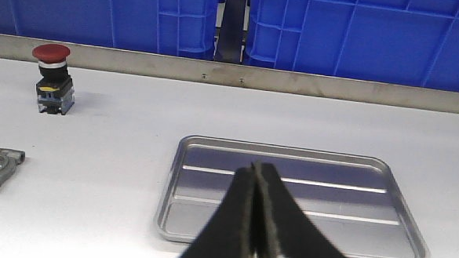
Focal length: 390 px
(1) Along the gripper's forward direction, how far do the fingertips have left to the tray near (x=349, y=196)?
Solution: approx. 235 millimeters
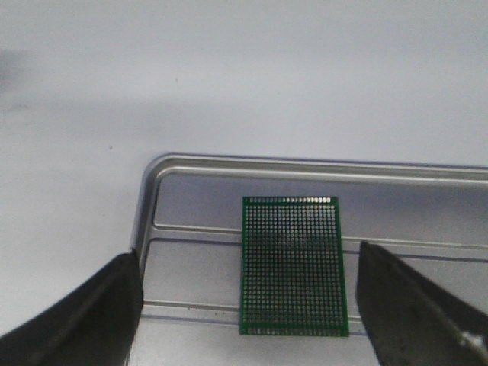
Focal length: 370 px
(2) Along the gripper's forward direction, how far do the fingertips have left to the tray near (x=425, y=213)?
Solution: approx. 112 millimeters
